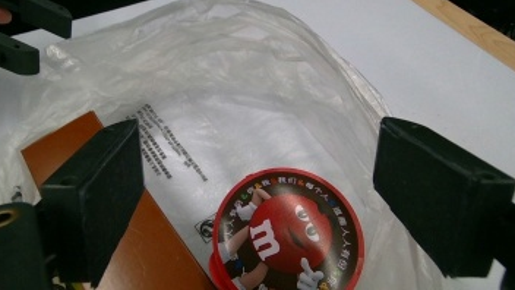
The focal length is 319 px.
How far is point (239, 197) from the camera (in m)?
0.145
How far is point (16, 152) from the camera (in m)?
0.196
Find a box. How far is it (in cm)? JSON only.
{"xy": [142, 230], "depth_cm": 15.7}
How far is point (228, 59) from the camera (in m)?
0.247
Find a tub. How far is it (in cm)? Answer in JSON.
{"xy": [284, 236], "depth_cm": 13.1}
